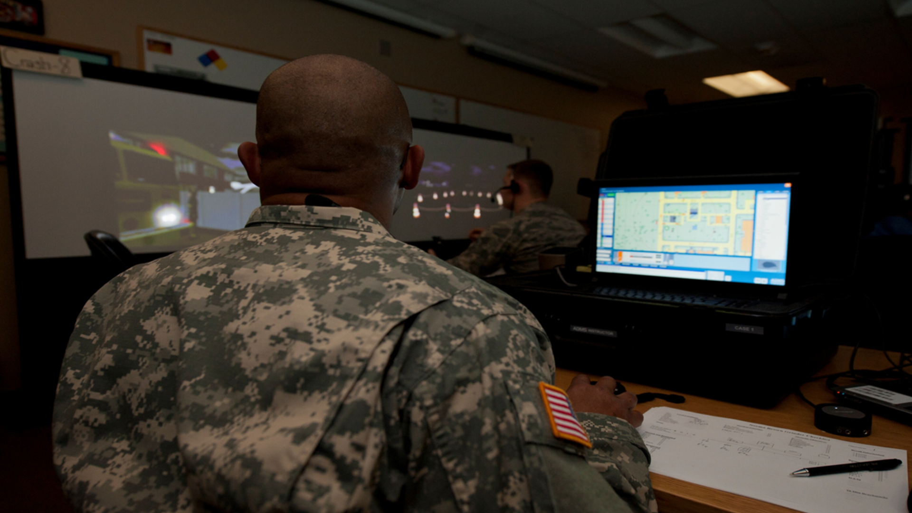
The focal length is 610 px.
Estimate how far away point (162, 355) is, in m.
0.676
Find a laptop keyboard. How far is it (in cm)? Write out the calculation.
Position in the image: (675, 298)
Endpoints: (593, 290), (759, 301)
Apparent size = √((759 − 593)² + (301 − 290)²) = 166 px
Real size ≈ 28.4 cm
Distance from the camera = focal length × real size ÷ apparent size = 610 × 28.4 ÷ 166 = 104.4 cm
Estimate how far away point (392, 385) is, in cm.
59.1
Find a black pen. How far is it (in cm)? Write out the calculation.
Position in the image: (849, 467)
Endpoints: (792, 473), (902, 462)
Apparent size = √((902 − 792)² + (473 − 462)²) = 111 px
Real size ≈ 13.6 cm
Distance from the camera = focal length × real size ÷ apparent size = 610 × 13.6 ÷ 111 = 74.7 cm
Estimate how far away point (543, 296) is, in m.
1.161
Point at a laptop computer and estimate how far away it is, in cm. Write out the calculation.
Position in the image: (697, 241)
Endpoints: (594, 237), (799, 244)
Apparent size = √((799 − 594)² + (244 − 237)²) = 205 px
Real size ≈ 38.3 cm
Distance from the camera = focal length × real size ÷ apparent size = 610 × 38.3 ÷ 205 = 114.0 cm
